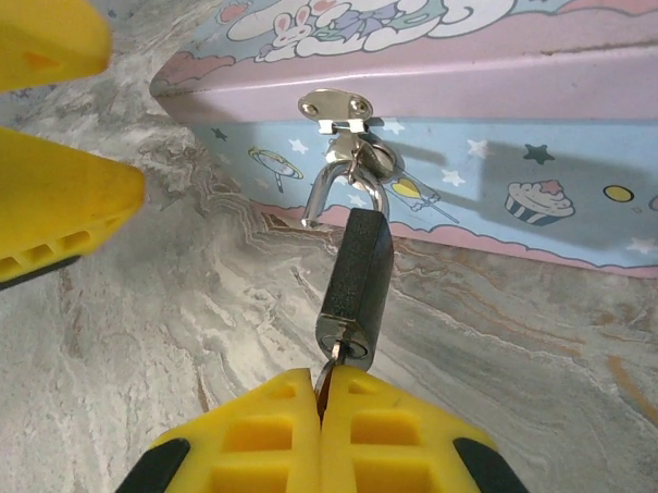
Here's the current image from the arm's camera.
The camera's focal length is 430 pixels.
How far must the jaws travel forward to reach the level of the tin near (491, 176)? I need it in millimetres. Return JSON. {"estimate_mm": 36}
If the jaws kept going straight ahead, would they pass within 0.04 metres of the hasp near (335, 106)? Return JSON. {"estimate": false}
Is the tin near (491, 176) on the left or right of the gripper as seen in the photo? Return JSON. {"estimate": "right"}
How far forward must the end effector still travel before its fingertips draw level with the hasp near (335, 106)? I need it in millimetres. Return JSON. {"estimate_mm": 47}
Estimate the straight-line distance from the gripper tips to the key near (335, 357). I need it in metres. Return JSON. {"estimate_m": 0.011}
